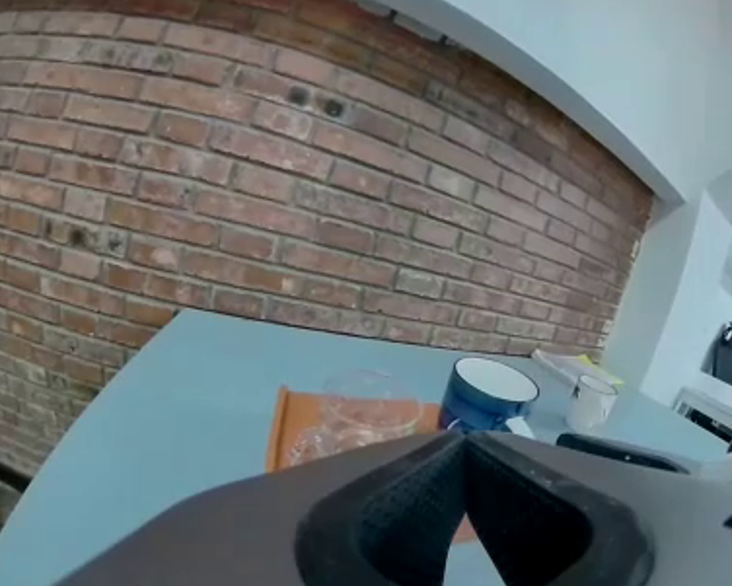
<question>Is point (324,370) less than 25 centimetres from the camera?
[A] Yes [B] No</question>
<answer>[B]</answer>
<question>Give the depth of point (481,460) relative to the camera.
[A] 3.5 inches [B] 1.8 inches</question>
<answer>[A]</answer>
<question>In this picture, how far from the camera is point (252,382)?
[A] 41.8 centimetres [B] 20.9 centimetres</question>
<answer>[A]</answer>
